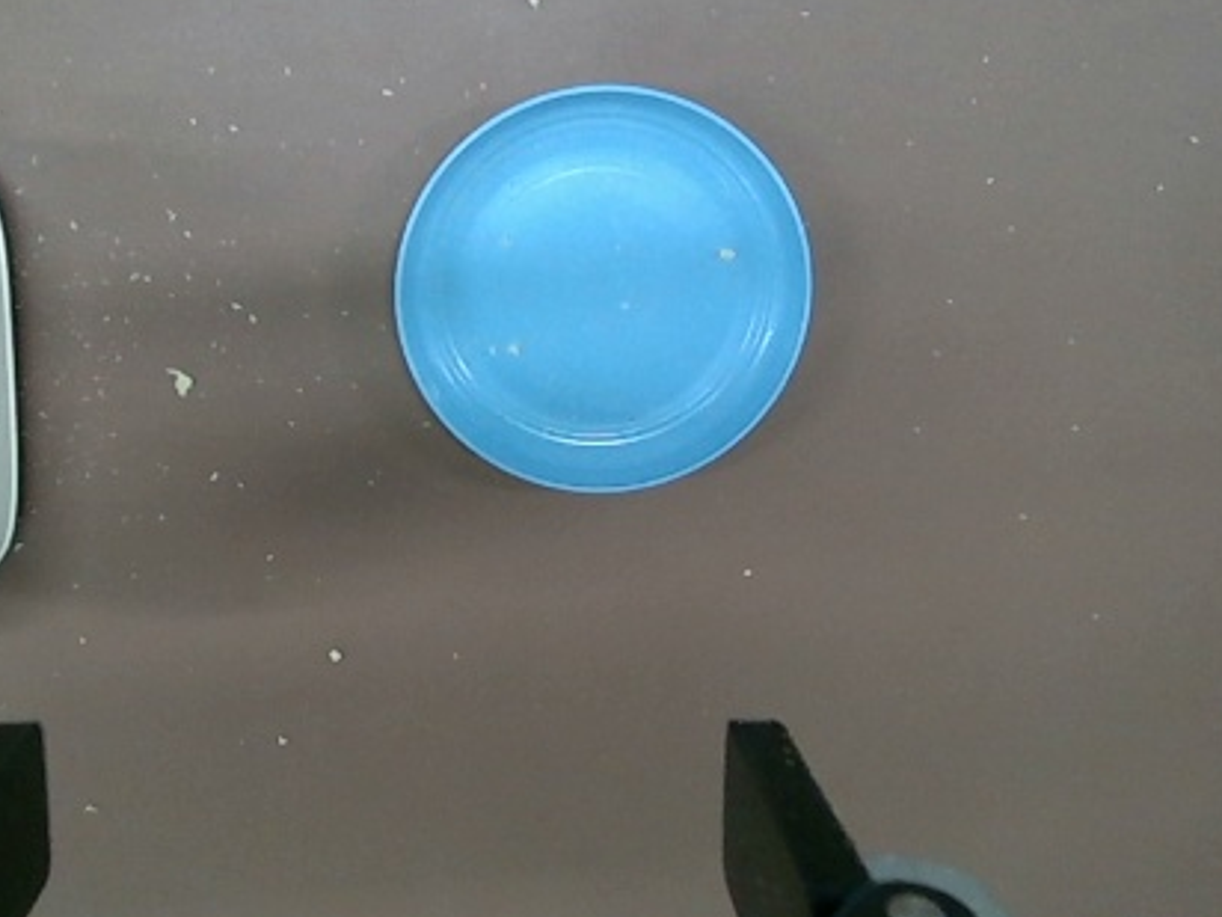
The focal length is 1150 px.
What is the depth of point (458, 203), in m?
0.550
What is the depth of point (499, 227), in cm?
55.8
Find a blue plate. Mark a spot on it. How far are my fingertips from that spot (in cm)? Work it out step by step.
Where the fingertips would meet: at (391, 743), depth ≈ 16.4 cm
Blue plate: at (603, 274), depth ≈ 56.4 cm
Ahead = object depth − fingertip depth = 56.4 − 16.4 = 40.0 cm
Right of the fingertips ≈ 7.9 cm
Down from the fingertips ≈ -7.9 cm
Distance = √(ahead² + right² + down²) = √(40.0² + 7.9² + (-7.9)²) = 41.5 cm
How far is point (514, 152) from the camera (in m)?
0.546
